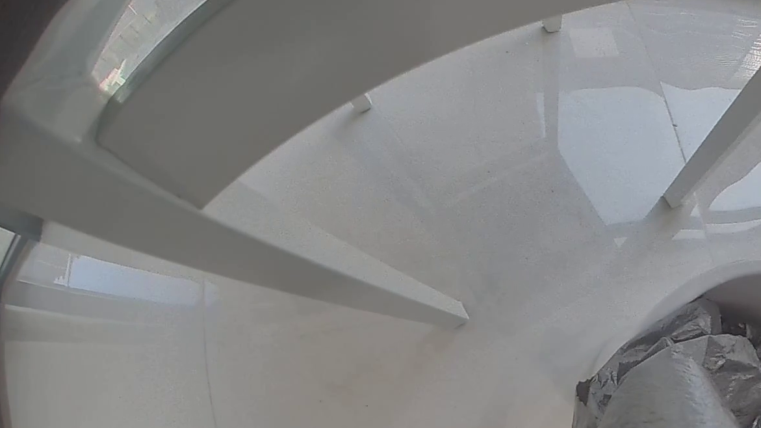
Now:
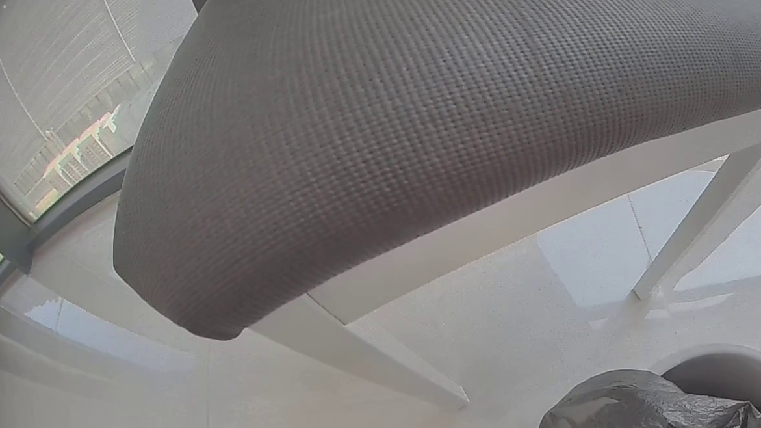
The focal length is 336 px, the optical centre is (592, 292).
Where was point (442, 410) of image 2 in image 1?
[441, 329]
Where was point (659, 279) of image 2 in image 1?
[696, 184]
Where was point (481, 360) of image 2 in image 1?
[484, 273]
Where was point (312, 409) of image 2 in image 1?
[305, 332]
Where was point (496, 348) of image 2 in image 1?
[502, 259]
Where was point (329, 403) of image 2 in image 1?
[321, 324]
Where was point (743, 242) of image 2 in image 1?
out of view
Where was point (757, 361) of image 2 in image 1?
out of view
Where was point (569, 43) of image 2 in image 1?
out of view
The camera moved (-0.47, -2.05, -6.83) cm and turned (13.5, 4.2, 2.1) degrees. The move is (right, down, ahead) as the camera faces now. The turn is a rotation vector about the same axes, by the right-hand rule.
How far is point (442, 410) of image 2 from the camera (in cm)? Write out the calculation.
Same point in image 1: (441, 329)
Lens distortion: too large to triangulate
Depth: about 42.7 cm
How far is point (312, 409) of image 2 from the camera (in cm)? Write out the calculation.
Same point in image 1: (305, 332)
Lens distortion: too large to triangulate
Depth: about 38.1 cm
